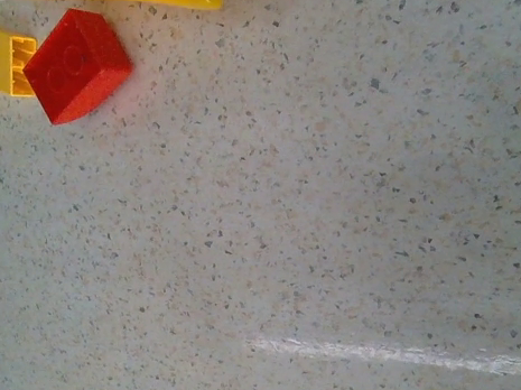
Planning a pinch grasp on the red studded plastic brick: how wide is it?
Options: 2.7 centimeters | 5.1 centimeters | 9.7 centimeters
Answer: 5.1 centimeters
